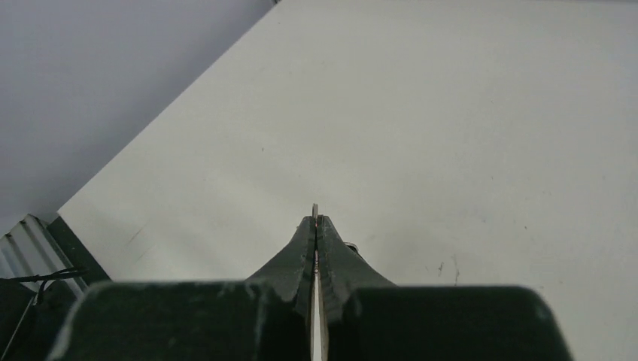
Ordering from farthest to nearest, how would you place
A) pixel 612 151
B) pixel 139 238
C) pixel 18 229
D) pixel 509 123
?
1. pixel 18 229
2. pixel 139 238
3. pixel 509 123
4. pixel 612 151

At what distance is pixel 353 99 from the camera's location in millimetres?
504

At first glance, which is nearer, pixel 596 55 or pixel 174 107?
pixel 596 55

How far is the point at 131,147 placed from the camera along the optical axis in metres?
0.614

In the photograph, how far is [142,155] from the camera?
1.935 ft

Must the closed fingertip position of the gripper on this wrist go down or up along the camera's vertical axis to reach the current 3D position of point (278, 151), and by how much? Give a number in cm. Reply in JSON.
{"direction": "up", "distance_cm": 6.5}

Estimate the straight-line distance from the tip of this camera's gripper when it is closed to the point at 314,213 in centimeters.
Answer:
25.4

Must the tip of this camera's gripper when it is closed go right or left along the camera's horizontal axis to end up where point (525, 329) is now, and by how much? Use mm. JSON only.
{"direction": "right", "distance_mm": 21}

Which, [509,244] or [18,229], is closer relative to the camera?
[509,244]

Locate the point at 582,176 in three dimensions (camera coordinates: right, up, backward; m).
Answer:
(0.273, 0.007, -0.334)

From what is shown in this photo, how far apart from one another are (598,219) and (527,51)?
26.6 centimetres

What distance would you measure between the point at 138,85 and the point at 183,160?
0.772 ft

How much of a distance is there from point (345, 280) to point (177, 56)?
74.4 cm

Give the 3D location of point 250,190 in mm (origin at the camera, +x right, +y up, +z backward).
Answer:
(-98, -11, -461)

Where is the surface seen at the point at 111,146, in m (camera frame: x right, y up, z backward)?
(-0.421, 0.075, -0.653)

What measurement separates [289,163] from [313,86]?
163 millimetres

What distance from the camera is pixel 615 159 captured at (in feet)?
1.096

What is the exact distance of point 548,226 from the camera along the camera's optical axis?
1.040ft

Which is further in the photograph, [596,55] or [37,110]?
[37,110]

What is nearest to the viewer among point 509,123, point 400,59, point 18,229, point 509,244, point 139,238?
point 509,244

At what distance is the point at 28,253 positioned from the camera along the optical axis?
0.534 meters

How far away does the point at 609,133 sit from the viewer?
352 millimetres

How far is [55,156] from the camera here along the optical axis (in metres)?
0.593

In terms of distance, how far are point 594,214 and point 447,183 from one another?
13.8 centimetres

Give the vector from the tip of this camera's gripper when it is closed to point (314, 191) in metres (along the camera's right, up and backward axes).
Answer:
(-0.006, 0.007, -0.277)

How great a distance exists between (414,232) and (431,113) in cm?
17.9

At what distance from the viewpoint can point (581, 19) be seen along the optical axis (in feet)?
1.501
